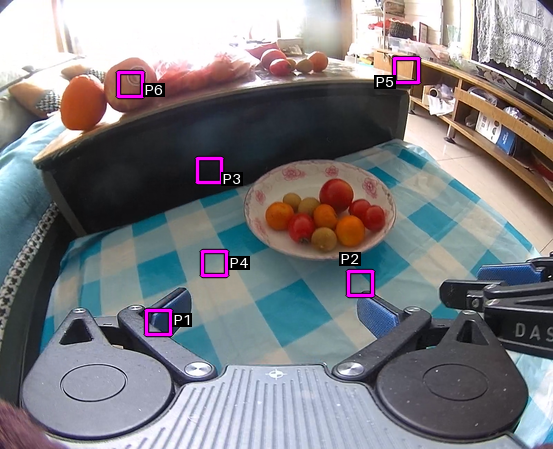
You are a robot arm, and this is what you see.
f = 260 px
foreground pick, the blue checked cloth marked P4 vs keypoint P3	The blue checked cloth marked P4.
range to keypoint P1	10 cm.
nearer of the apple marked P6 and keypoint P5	The apple marked P6.
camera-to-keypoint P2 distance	26 cm.
